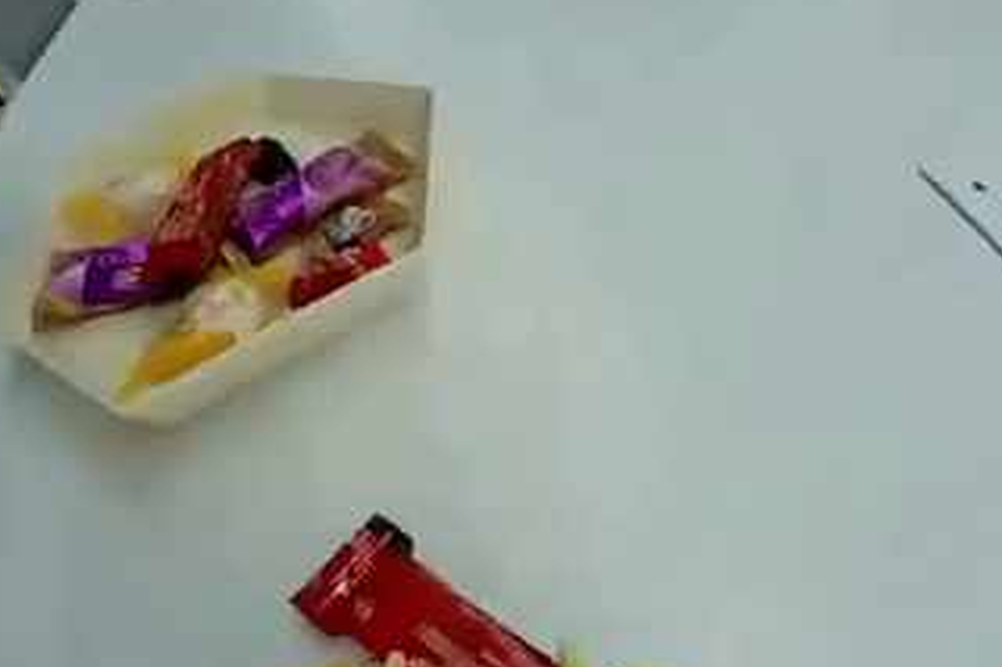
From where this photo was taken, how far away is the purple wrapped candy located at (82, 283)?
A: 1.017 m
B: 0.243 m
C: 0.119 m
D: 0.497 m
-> B: 0.243 m
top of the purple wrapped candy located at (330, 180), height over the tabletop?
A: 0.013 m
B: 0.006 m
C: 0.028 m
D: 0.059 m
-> C: 0.028 m
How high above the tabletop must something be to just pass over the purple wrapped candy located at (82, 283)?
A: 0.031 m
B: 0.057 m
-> A: 0.031 m
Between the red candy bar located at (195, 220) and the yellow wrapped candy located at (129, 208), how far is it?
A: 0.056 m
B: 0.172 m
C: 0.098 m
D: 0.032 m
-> A: 0.056 m
